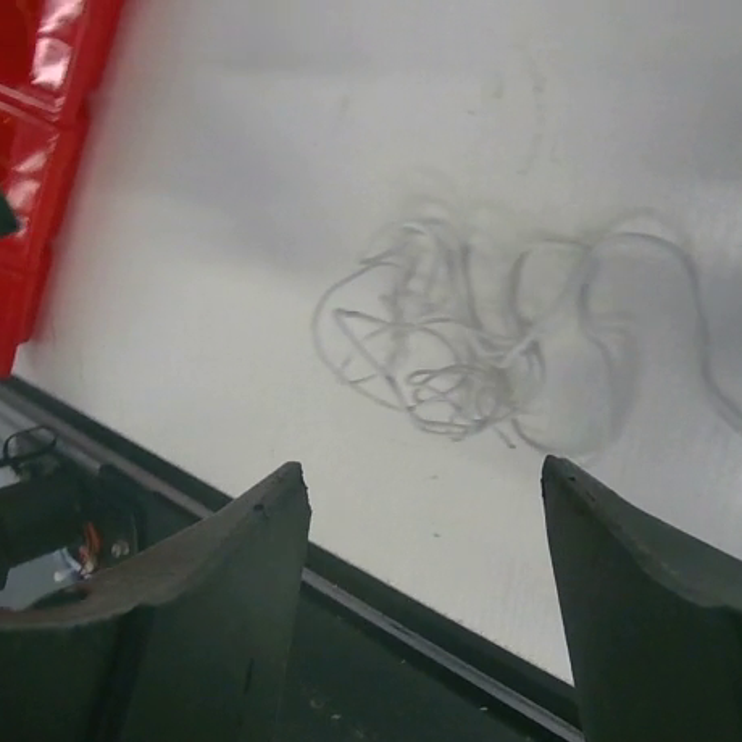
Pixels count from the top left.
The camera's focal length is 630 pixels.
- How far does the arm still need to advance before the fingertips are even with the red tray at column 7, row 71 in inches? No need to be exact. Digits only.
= 11
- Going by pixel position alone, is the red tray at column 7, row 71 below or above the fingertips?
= above
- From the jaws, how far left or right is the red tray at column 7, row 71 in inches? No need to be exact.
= 9 left
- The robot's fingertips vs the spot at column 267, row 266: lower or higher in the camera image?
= lower
